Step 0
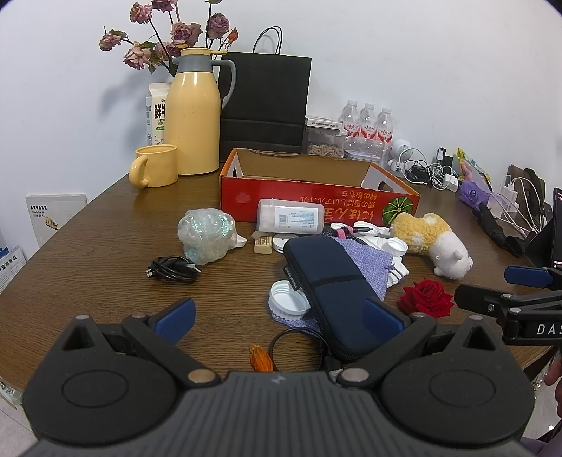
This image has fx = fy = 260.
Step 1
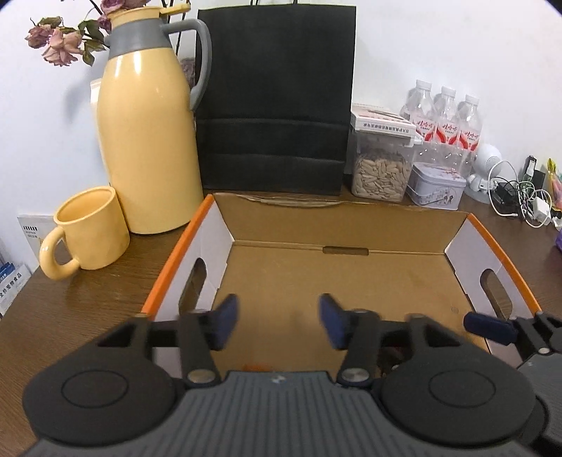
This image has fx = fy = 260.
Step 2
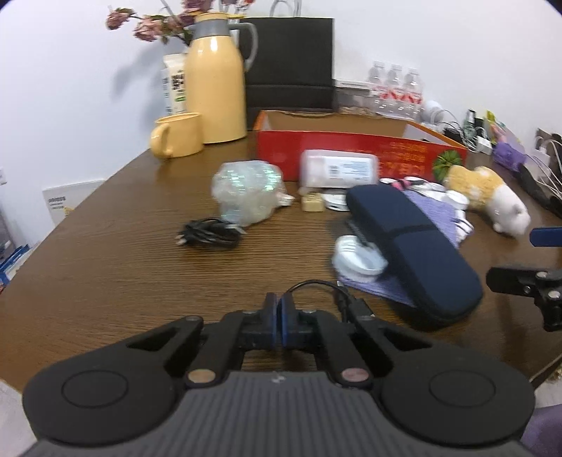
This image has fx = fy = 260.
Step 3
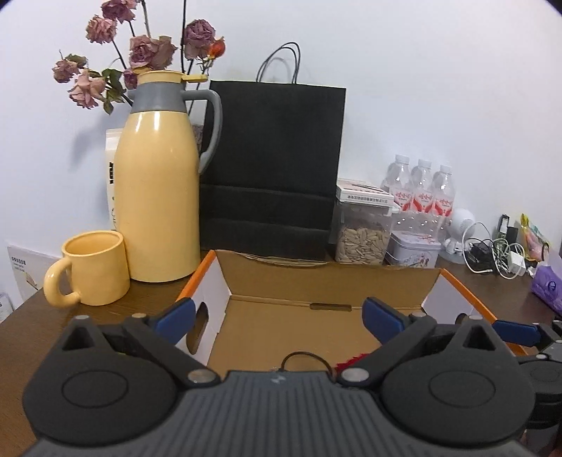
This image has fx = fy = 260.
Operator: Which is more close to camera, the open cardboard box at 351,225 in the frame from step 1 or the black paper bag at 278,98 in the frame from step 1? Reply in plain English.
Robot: The open cardboard box is closer to the camera.
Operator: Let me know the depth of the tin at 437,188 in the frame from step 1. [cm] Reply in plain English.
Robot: That's 40.4 centimetres.
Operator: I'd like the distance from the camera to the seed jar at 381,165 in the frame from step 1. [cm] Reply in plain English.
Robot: Depth: 40.0 centimetres.
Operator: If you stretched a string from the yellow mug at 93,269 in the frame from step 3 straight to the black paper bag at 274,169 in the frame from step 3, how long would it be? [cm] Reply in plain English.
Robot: It's about 33.6 centimetres.
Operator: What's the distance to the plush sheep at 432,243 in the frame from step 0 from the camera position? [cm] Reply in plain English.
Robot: That's 33.2 centimetres.
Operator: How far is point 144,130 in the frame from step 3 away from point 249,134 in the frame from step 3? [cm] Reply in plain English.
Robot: The distance is about 19.6 centimetres.
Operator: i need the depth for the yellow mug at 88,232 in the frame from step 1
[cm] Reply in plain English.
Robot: It's 25.3 centimetres away.
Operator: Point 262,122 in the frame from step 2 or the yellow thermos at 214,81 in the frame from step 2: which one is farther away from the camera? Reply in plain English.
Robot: the yellow thermos at 214,81 in the frame from step 2
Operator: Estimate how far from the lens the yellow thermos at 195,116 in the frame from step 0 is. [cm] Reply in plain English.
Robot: Depth: 52.8 centimetres.
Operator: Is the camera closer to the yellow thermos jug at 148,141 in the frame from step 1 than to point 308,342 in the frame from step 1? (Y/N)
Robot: N.
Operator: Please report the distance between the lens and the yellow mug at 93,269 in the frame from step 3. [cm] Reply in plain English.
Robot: Around 26.8 centimetres.
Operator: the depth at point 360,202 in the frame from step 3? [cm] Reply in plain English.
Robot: 42.2 centimetres, roughly.
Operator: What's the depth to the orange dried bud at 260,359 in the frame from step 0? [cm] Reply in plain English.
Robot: Its depth is about 18.2 centimetres.
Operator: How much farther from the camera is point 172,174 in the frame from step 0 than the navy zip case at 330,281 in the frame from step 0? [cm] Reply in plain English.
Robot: Just about 30.1 centimetres.
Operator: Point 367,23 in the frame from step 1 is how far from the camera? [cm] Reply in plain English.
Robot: Roughly 35.5 centimetres from the viewpoint.
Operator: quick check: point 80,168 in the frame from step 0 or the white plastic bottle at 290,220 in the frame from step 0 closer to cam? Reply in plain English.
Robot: the white plastic bottle at 290,220 in the frame from step 0
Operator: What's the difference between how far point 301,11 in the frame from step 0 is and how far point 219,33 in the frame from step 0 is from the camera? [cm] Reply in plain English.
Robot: 10.5 centimetres more distance.
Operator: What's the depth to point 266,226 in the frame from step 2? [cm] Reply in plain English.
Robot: The camera is 25.5 centimetres from point 266,226 in the frame from step 2.
